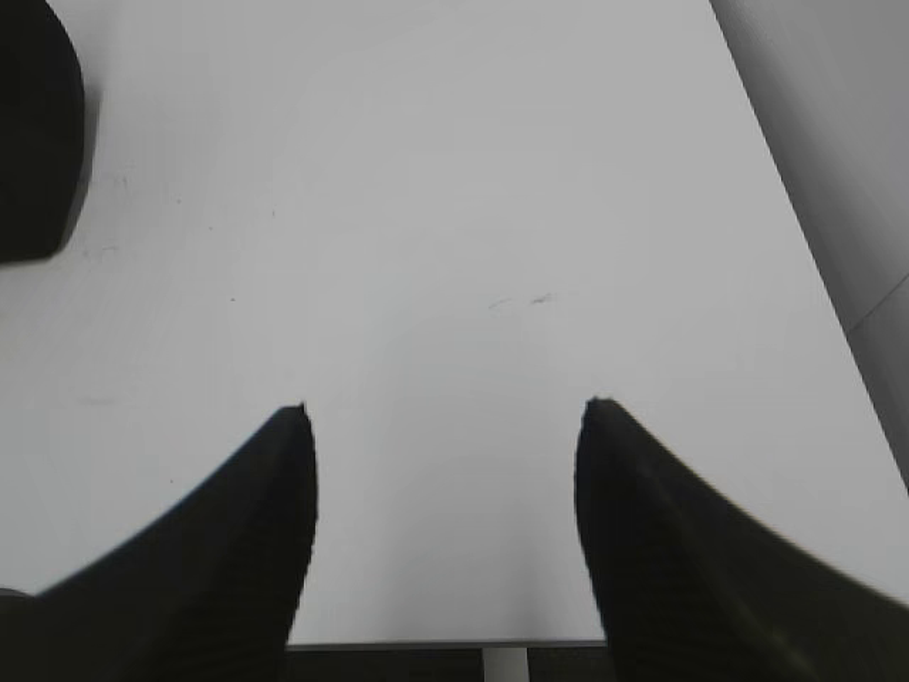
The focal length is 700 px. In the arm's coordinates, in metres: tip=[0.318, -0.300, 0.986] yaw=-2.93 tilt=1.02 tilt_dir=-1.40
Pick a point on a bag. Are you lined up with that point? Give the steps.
Bag: at (36, 128)
Where the gripper would land if lowered vertically: (414, 657)
Gap right in the picture ≈ -0.204 m
Gap up in the picture ≈ 0.245 m
Picture right, in the arm's axes = (cos(yaw), sin(yaw)) = (cos(-2.93), sin(-2.93)) = (-0.978, -0.210)
Picture up, in the arm's axes = (-sin(yaw), cos(yaw)) = (0.210, -0.978)
Move = gap right × picture right + gap up × picture up = -0.204 × (-0.978, -0.210) + 0.245 × (0.210, -0.978) = (0.251, -0.197) m
Target = tip + move = (0.318, -0.300) + (0.251, -0.197) = (0.569, -0.497) m
Distance to move = √(0.251² + (-0.197)²) = 0.319 m
Lined up (within 0.02 m)? 0.319 ≥ 0.02, so no
